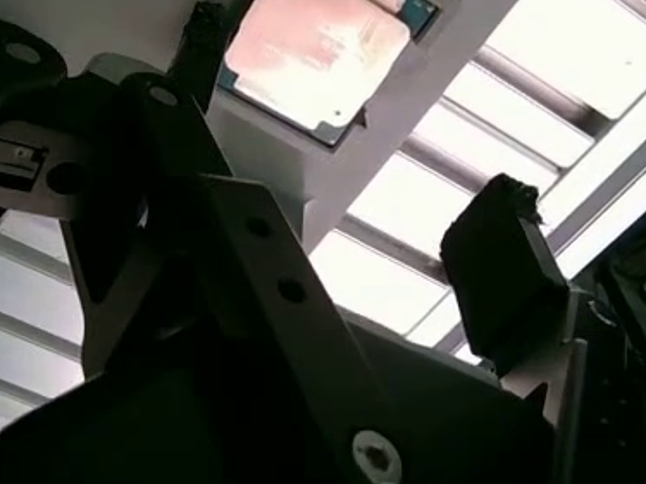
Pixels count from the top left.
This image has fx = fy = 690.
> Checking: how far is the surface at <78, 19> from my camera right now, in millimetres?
Maybe 199 millimetres.
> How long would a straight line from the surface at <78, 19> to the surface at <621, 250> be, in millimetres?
The distance is about 1168 millimetres.
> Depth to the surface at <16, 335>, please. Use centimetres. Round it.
Roughly 29 centimetres.
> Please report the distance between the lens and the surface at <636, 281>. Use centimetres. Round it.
I'd say 122 centimetres.
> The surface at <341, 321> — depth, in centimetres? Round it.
About 8 centimetres from the camera.
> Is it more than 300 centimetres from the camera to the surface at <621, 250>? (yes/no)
no
